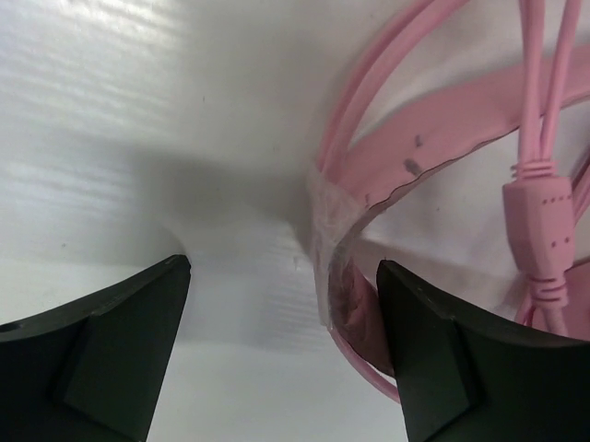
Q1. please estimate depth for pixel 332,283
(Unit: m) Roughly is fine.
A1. 0.13

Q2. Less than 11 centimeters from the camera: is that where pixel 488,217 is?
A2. no

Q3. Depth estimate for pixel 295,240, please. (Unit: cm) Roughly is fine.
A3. 16

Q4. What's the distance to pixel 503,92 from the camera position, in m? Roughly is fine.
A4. 0.13

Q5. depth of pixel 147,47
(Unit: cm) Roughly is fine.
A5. 11

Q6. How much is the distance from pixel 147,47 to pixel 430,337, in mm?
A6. 118

